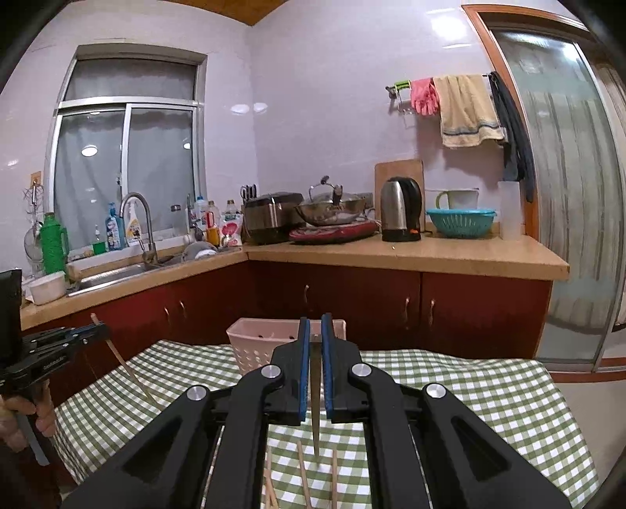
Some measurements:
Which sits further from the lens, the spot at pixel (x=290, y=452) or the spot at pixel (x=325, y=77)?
the spot at pixel (x=325, y=77)

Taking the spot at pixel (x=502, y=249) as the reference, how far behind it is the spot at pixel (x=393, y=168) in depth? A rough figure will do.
540 millimetres

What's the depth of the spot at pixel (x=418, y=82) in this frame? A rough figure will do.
791 millimetres

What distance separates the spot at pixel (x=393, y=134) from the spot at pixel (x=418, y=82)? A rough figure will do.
315 millimetres

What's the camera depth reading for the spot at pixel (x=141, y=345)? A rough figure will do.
639 millimetres

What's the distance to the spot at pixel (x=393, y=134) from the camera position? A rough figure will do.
1035 millimetres

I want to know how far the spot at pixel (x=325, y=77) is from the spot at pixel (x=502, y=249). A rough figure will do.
1363 millimetres

